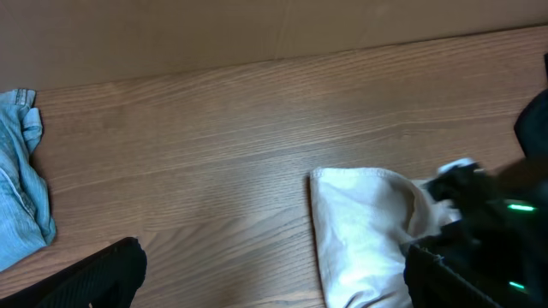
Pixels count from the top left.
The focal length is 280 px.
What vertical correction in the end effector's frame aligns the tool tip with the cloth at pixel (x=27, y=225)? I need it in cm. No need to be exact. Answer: down: 17
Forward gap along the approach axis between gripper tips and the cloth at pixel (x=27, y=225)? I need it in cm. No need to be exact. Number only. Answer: 21
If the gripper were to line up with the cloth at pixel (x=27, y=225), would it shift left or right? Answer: left
